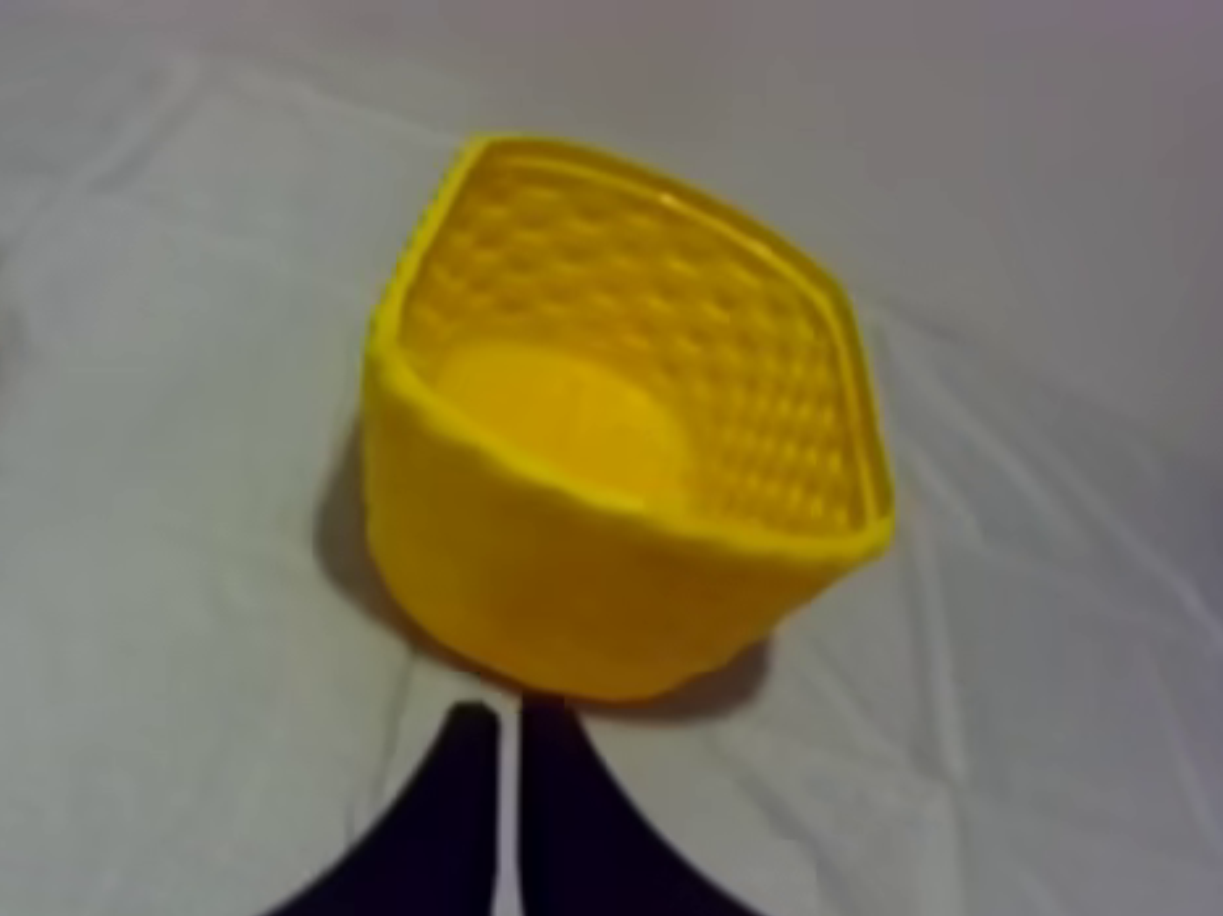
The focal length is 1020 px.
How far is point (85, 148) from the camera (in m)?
0.487
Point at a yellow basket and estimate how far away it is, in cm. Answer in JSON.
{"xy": [526, 528], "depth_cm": 28.9}
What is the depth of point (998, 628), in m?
0.472
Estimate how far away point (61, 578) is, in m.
0.319
